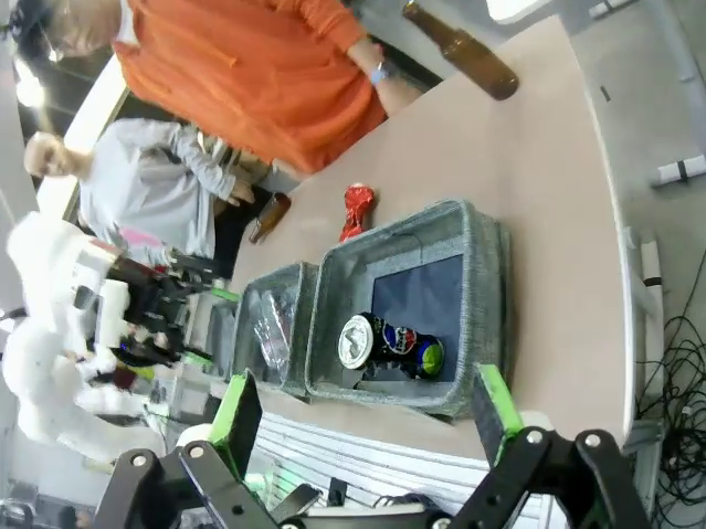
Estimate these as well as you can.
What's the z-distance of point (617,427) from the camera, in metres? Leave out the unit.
0.276

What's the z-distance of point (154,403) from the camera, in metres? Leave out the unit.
2.247

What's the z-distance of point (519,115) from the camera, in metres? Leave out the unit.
0.481

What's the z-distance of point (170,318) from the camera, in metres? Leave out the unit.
0.471

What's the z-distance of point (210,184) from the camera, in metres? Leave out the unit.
1.272

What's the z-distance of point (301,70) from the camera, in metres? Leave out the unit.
0.769

